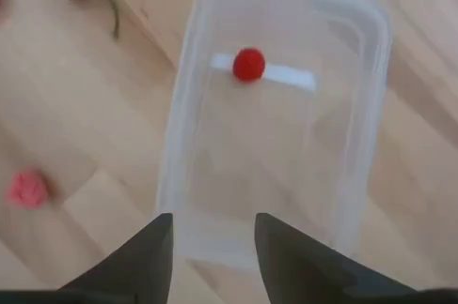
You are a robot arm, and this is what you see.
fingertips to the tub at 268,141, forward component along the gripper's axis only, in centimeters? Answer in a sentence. The fingertips would draw level with the tub at 268,141 after a forward move of 13.4 centimeters.
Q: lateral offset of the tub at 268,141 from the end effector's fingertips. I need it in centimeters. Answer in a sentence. Relative to the jaws, the side-to-side position of the tub at 268,141 is 5.0 centimeters to the right.
